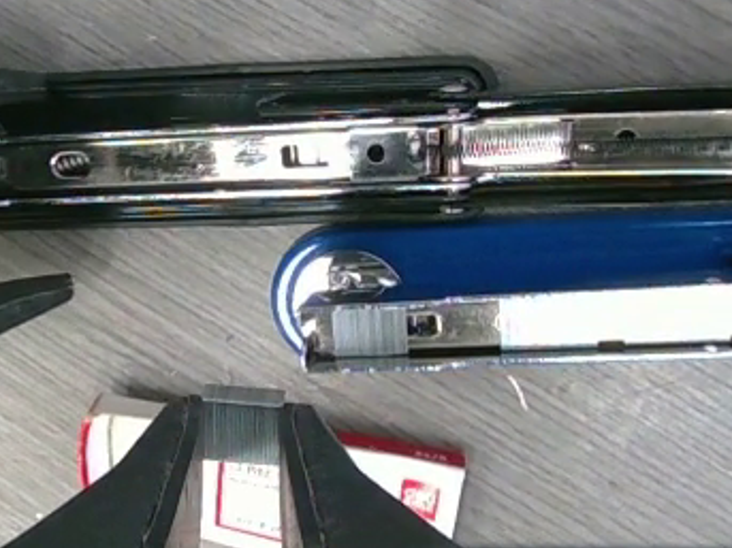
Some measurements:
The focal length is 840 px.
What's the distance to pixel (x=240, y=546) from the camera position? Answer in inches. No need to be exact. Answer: 9 in
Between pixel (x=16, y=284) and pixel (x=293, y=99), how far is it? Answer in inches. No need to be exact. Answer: 3 in
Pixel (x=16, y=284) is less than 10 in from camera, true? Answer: yep
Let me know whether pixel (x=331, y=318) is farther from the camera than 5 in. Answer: yep
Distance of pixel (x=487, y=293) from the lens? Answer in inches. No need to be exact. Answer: 8 in
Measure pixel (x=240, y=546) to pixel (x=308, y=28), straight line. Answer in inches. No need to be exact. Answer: 5 in
